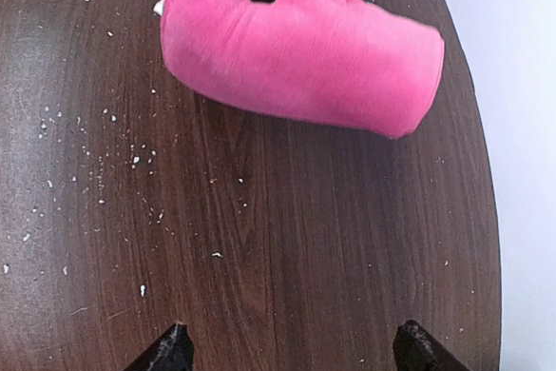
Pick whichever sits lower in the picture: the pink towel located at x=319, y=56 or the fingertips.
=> In the picture, the fingertips appear lower than the pink towel located at x=319, y=56.
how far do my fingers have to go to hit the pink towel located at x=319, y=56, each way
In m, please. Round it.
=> That's 0.01m to the right, 0.08m up and 0.09m forward.
